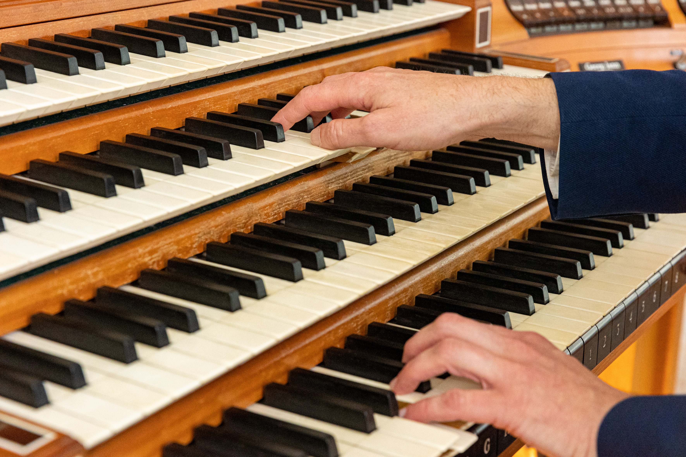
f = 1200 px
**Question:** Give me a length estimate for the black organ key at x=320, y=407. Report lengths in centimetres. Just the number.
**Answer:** 7.4

